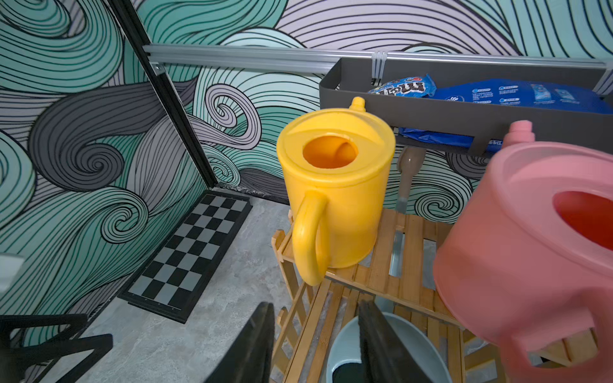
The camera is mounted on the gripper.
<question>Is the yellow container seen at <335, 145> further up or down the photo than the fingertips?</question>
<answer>up</answer>
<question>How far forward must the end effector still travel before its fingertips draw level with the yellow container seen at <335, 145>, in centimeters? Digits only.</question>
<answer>12.3</answer>
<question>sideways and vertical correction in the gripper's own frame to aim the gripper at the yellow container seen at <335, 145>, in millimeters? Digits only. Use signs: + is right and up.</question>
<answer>+19, +35</answer>
